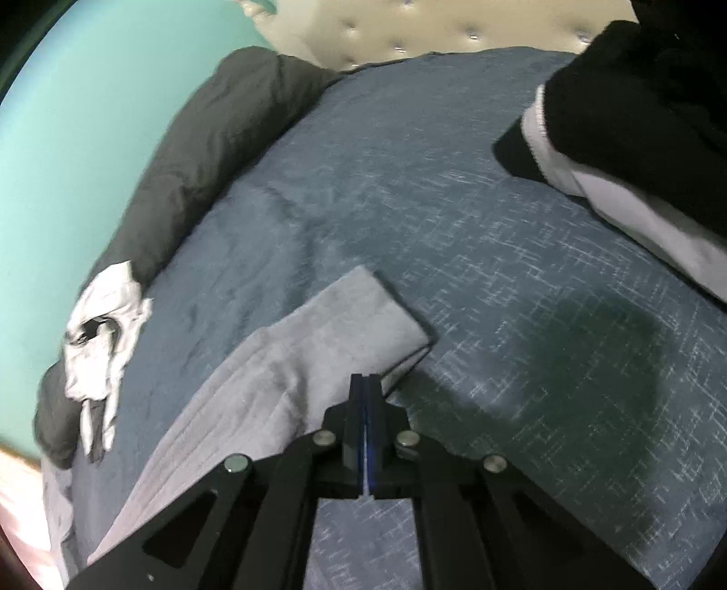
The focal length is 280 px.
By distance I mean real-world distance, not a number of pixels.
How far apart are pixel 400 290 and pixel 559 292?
9.8 centimetres

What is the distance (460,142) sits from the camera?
0.21 meters

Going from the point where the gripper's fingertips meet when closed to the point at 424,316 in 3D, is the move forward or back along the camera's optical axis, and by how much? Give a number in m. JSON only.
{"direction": "forward", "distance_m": 0.030}

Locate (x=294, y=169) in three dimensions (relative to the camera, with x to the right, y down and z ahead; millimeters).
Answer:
(-109, -227, 398)

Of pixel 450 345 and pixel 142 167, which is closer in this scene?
pixel 450 345

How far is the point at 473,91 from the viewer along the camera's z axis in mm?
238

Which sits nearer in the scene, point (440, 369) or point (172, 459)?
point (440, 369)

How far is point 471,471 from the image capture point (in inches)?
2.62

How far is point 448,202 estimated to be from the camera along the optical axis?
0.625 feet

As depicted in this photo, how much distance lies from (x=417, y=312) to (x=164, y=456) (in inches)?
11.20

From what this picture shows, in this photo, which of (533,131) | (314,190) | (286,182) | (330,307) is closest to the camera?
(533,131)

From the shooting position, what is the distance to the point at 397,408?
99 mm

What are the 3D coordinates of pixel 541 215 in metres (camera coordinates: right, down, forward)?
(0.111, -0.060, 0.141)

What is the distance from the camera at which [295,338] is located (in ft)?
0.63

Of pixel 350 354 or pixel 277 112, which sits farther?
pixel 277 112

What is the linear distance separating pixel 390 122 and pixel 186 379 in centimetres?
41.5

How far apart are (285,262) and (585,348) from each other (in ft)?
0.86

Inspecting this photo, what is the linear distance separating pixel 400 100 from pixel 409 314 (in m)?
0.35

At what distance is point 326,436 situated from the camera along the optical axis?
8.1 cm

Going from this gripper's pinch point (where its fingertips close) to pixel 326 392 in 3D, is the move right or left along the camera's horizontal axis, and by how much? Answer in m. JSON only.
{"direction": "left", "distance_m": 0.023}

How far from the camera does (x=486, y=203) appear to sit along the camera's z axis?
0.17 meters

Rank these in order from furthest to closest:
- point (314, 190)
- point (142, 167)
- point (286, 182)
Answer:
1. point (142, 167)
2. point (286, 182)
3. point (314, 190)

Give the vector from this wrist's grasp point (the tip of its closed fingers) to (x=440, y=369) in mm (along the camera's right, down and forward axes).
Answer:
(39, -6, 10)

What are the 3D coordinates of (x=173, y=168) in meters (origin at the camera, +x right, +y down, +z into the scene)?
(-0.456, -0.346, 0.497)

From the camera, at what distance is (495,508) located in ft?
0.17

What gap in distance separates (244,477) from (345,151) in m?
0.38

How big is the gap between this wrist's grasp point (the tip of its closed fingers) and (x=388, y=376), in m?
0.03
